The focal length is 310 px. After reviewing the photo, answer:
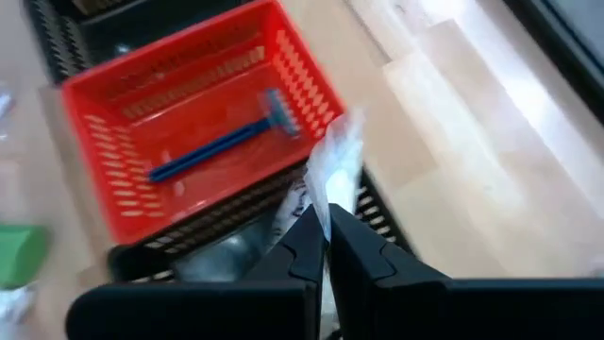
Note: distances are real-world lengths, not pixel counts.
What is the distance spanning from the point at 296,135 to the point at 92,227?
0.17m

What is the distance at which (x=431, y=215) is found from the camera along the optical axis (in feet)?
0.76

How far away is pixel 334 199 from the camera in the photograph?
0.379 feet

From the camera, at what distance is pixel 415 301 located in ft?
0.14

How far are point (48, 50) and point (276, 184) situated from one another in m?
0.17

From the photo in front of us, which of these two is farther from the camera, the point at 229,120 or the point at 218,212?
the point at 229,120

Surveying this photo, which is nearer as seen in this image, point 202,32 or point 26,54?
point 202,32

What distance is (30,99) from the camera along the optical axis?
24.8cm

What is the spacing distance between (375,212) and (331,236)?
4.28 inches

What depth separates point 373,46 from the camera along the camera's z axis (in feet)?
0.88

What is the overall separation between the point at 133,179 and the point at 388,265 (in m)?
0.19

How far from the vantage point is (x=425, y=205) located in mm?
232

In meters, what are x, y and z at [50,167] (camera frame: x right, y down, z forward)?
(-0.192, -0.001, 0.234)

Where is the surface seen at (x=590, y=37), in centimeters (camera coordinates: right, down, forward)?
(24.3, -11.1, 25.7)

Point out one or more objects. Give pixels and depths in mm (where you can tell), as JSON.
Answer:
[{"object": "blue plastic razor", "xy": [222, 142], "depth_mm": 232}, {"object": "red plastic mesh basket", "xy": [189, 123]}, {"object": "white crinkly plastic packet", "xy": [332, 170], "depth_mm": 122}]

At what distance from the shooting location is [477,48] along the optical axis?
10.55 inches

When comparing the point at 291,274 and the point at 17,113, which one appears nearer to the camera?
the point at 291,274

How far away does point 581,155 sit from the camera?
0.24m
